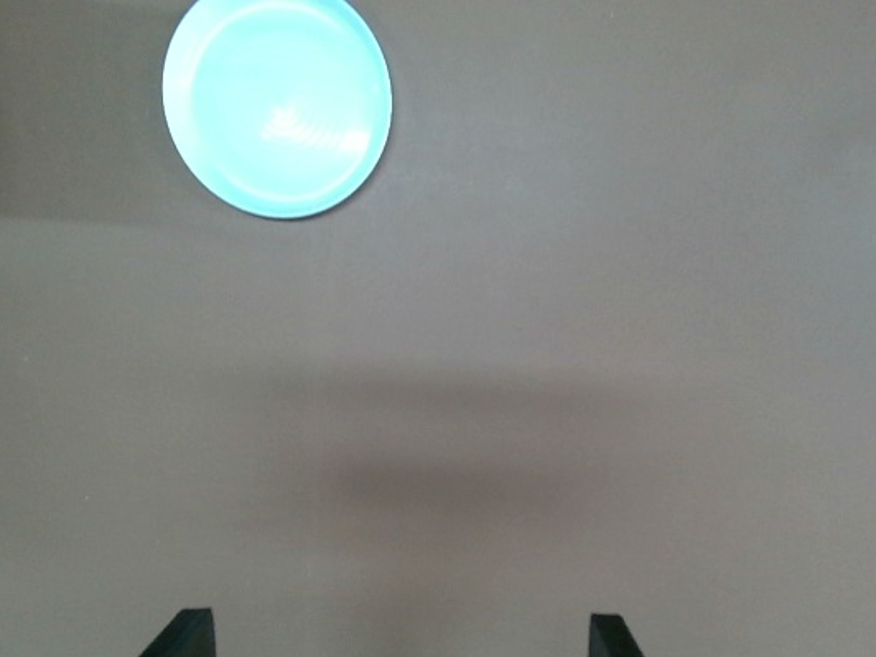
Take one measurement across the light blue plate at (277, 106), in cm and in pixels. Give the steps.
Actual size ≈ 18.8 cm
Edges: (163, 109), (391, 109)
Apparent size = 391 − 163 = 228 px
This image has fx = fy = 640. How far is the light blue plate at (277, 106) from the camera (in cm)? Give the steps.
Depth = focal length × actual size ÷ apparent size = 640 × 18.8 ÷ 228 = 52.8 cm
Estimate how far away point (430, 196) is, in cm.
55.6
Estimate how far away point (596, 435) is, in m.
0.610
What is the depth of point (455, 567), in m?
0.636
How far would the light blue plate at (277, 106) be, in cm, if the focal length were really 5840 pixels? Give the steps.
Depth = focal length × actual size ÷ apparent size = 5840 × 18.8 ÷ 228 = 481.5 cm
